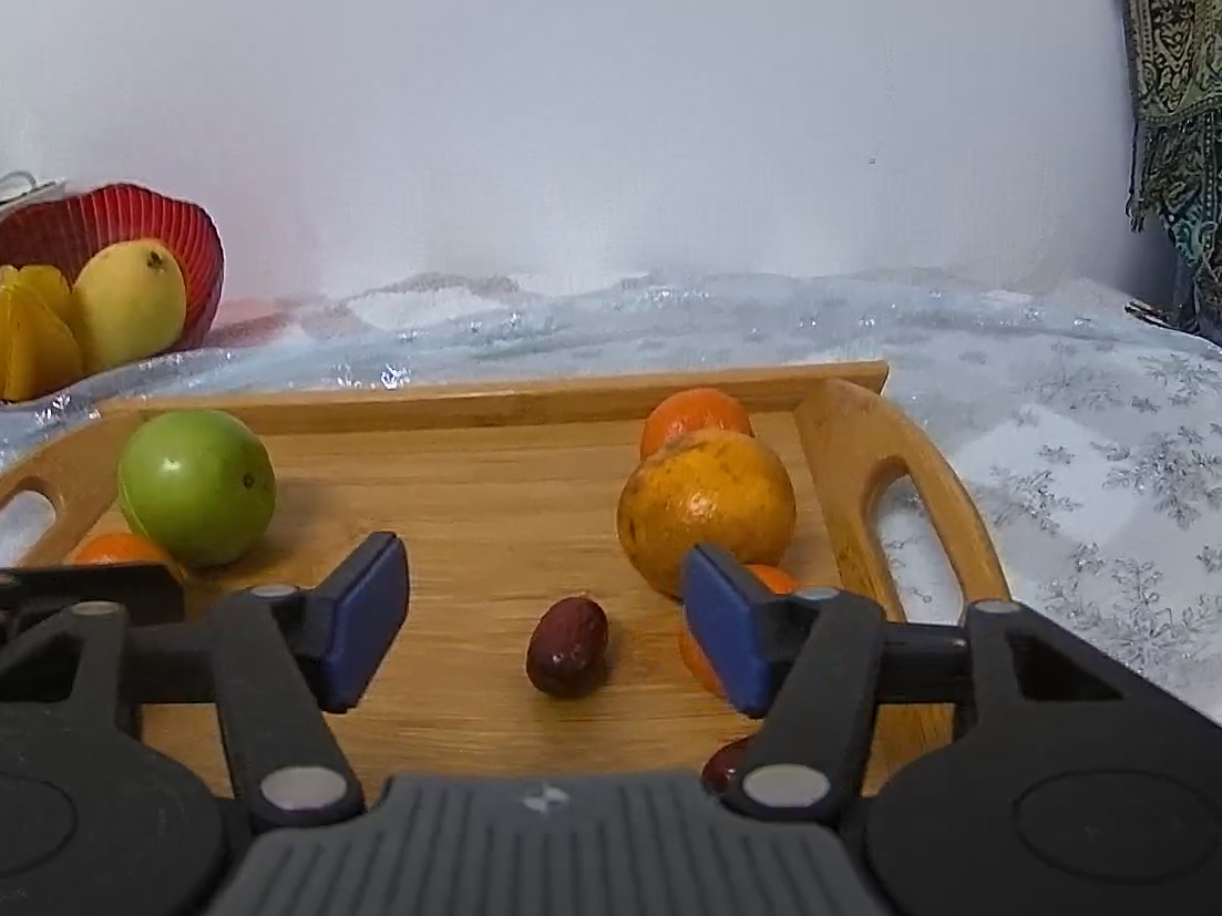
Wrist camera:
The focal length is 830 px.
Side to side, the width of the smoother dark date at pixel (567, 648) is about 2.1 centimeters.
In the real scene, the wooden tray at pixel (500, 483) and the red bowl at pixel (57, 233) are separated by 44.1 centimeters, point to point.
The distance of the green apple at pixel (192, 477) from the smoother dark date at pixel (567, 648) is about 13.8 centimeters.
